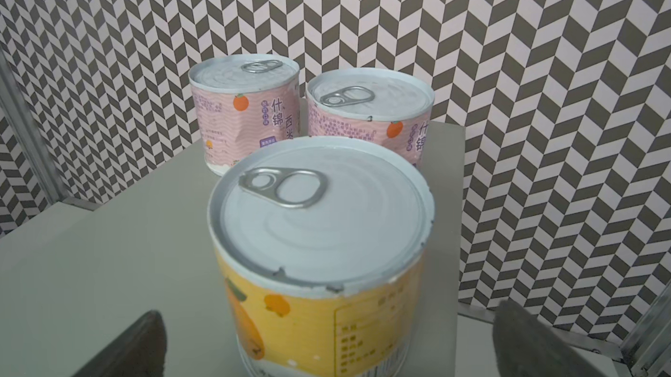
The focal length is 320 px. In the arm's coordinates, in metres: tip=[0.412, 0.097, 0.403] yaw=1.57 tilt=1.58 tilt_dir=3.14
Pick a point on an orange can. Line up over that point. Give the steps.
Orange can: pixel (323, 242)
Going straight down, the gripper lands at: (316, 329)
Gap right in the image: about 0.002 m
Gap up in the image: about 0.008 m
Image right, in the arm's axes = (cos(yaw), sin(yaw)) = (cos(1.57), sin(1.57)) = (0.001, 1.000)
Image up, in the arm's axes = (-sin(yaw), cos(yaw)) = (-1.000, 0.001)
Move = gap right * image right + gap up * image up = 0.002 * (0.001, 1.000) + 0.008 * (-1.000, 0.001) = (-0.008, 0.002) m
Target = tip + move = (0.412, 0.097) + (-0.008, 0.002) = (0.404, 0.099) m
Length of the move = sqrt((-0.008)^2 + 0.002^2) = 0.008 m
Lined up before the move (within 0.02 m)? 0.008 < 0.02, so yes
